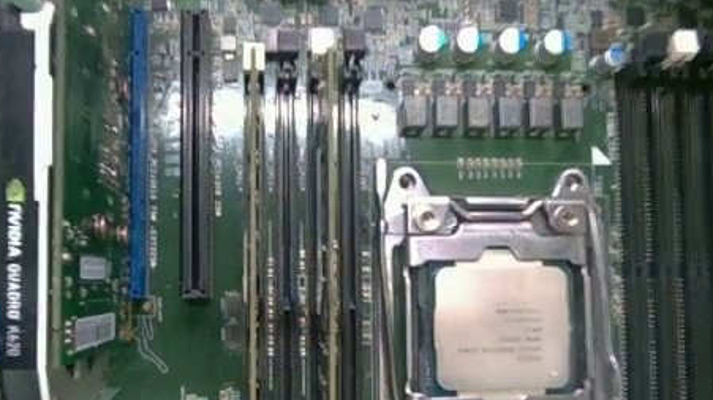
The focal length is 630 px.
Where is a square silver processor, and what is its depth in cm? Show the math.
Pixel: (497, 369)
Opposite edges: (376, 325), (609, 319)
Size in the image = √((609 − 376)² + (325 − 319)²) = 233 px
Physical size ≈ 7.6 cm
Depth = focal length × physical size ÷ size in the image = 630 × 7.6 ÷ 233 = 20.5 cm
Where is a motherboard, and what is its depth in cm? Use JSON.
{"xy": [218, 187], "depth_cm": 20.1}
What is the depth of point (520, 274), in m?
0.199
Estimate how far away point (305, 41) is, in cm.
20.4
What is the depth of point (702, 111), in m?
0.209
